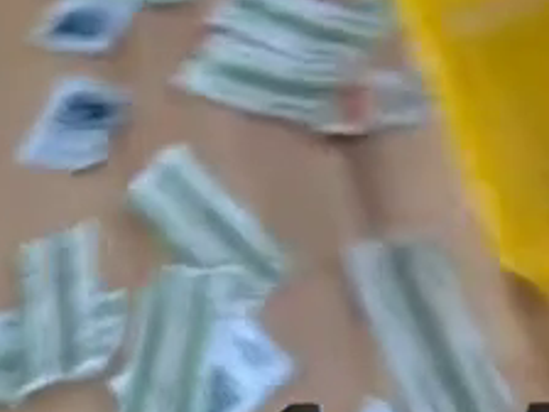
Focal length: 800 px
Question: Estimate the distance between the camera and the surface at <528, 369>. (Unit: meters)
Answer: 0.257m.

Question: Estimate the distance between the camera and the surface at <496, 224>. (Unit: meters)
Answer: 0.232m.

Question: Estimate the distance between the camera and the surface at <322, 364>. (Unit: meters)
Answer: 0.286m.

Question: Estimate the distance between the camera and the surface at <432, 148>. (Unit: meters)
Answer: 0.318m.

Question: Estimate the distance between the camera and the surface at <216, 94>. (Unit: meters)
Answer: 0.375m.

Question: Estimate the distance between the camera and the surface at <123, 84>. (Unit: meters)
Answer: 0.401m.

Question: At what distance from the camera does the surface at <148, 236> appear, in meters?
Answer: 0.346m.

